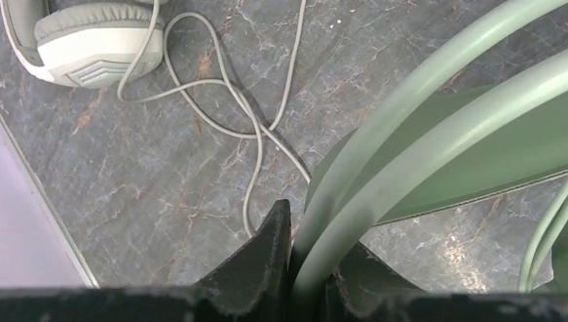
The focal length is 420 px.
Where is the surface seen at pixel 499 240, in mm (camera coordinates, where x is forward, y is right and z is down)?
(323, 171, 63)

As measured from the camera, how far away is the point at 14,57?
0.49 m

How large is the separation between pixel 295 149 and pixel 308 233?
270 mm

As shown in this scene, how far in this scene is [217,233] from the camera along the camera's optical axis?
42.7 cm

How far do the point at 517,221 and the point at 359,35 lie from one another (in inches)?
7.55

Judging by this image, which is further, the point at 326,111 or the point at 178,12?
the point at 178,12

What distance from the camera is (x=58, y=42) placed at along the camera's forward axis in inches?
13.08

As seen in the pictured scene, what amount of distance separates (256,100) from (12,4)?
263mm

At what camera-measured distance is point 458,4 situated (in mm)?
304

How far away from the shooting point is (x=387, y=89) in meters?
0.34

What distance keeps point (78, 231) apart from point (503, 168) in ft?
1.67

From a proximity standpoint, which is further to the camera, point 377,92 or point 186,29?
point 186,29

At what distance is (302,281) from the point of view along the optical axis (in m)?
0.10

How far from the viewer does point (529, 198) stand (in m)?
0.31

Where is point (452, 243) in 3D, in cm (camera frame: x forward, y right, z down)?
(33.8, 13.9, 6.8)

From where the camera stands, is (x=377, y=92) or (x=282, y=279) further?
(x=377, y=92)

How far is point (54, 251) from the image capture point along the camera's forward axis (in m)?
0.55
